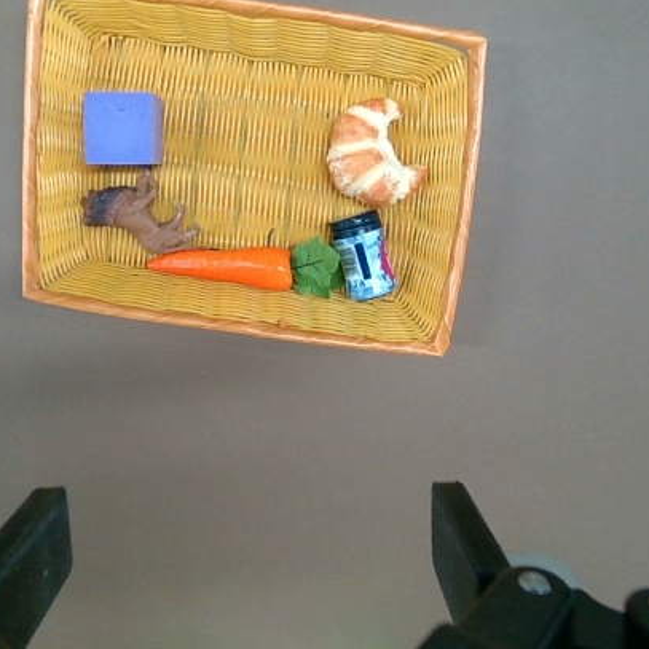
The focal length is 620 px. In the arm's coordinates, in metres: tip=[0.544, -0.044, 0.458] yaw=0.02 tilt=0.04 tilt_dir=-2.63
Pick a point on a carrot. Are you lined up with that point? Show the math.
Carrot: at (260, 267)
Where the gripper would land: (294, 271)
Error right in the picture ≈ -0.032 m
Error up in the picture ≈ 0.005 m
Picture right, in the arm's axes = (cos(yaw), sin(yaw)) = (cos(0.02), sin(0.02)) = (1.000, 0.020)
Picture up, in the arm's axes = (-sin(yaw), cos(yaw)) = (-0.020, 1.000)
Move = error right × picture right + error up × picture up = -0.032 × (1.000, 0.020) + 0.005 × (-0.020, 1.000) = (-0.032, 0.004) m
New position = tip + move = (0.544, -0.044) + (-0.032, 0.004) = (0.512, -0.040) m
Length of the move = √((-0.032)² + 0.004²) = 0.032 m
Lined up (within 0.02 m)? 0.032 ≥ 0.02, so no
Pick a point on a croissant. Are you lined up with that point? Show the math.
Croissant: at (365, 169)
Where the gripper would land: (294, 271)
Error right in the picture ≈ 0.066 m
Error up in the picture ≈ 0.093 m
Picture right, in the arm's axes = (cos(yaw), sin(yaw)) = (cos(0.02), sin(0.02)) = (1.000, 0.020)
Picture up, in the arm's axes = (-sin(yaw), cos(yaw)) = (-0.020, 1.000)
Move = error right × picture right + error up × picture up = 0.066 × (1.000, 0.020) + 0.093 × (-0.020, 1.000) = (0.064, 0.094) m
New position = tip + move = (0.544, -0.044) + (0.064, 0.094) = (0.608, 0.050) m
Length of the move = √(0.064² + 0.094²) = 0.114 m
Lined up (within 0.02 m)? 0.114 ≥ 0.02, so no
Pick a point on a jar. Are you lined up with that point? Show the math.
Jar: at (359, 238)
Where the gripper would land: (294, 271)
Error right in the picture ≈ 0.060 m
Error up in the picture ≈ 0.031 m
Picture right, in the arm's axes = (cos(yaw), sin(yaw)) = (cos(0.02), sin(0.02)) = (1.000, 0.020)
Picture up, in the arm's axes = (-sin(yaw), cos(yaw)) = (-0.020, 1.000)
Move = error right × picture right + error up × picture up = 0.060 × (1.000, 0.020) + 0.031 × (-0.020, 1.000) = (0.059, 0.032) m
New position = tip + move = (0.544, -0.044) + (0.059, 0.032) = (0.603, -0.012) m
Length of the move = √(0.059² + 0.032²) = 0.067 m
Lined up (within 0.02 m)? 0.067 ≥ 0.02, so no
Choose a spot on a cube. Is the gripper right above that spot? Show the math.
Cube: at (121, 118)
Where the gripper would land: (294, 271)
Error right in the picture ≈ -0.147 m
Error up in the picture ≈ 0.140 m
Picture right, in the arm's axes = (cos(yaw), sin(yaw)) = (cos(0.02), sin(0.02)) = (1.000, 0.020)
Picture up, in the arm's axes = (-sin(yaw), cos(yaw)) = (-0.020, 1.000)
Move = error right × picture right + error up × picture up = -0.147 × (1.000, 0.020) + 0.140 × (-0.020, 1.000) = (-0.150, 0.137) m
New position = tip + move = (0.544, -0.044) + (-0.150, 0.137) = (0.394, 0.093) m
Length of the move = √((-0.150)² + 0.137²) = 0.203 m
Lined up (within 0.02 m)? 0.203 ≥ 0.02, so no
